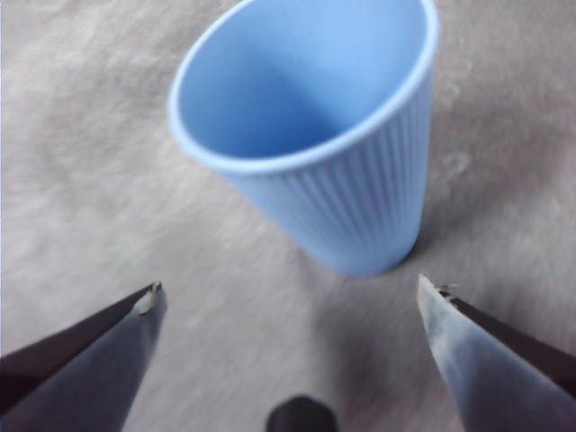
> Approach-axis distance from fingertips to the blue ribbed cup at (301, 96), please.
2.5 inches or so.
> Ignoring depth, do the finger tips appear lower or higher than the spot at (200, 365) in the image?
In the image, the finger tips appear higher than the spot at (200, 365).
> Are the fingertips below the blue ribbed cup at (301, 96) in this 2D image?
Yes.
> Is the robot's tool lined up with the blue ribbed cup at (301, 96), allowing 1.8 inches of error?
no
